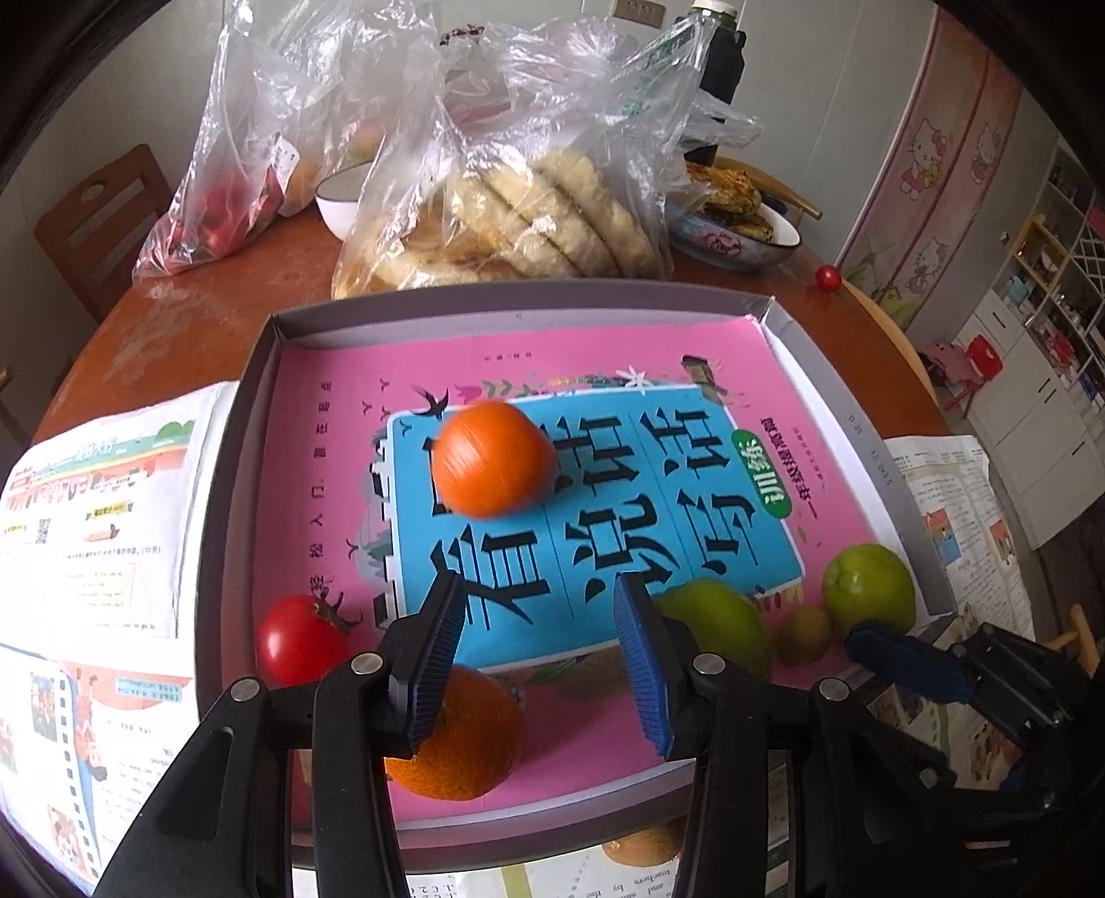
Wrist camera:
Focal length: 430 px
Compared with the blurred small orange located at (x=494, y=460), the large orange located at (x=463, y=747) is, in distance from the camera, closer.
Given the location of the shallow grey box lid located at (x=815, y=387), the move that brings the large orange located at (x=463, y=747) there in camera terms is 186 mm right, 122 mm up and 126 mm forward.
Left/right direction to push the blurred small orange located at (x=494, y=460) to the shallow grey box lid: right.
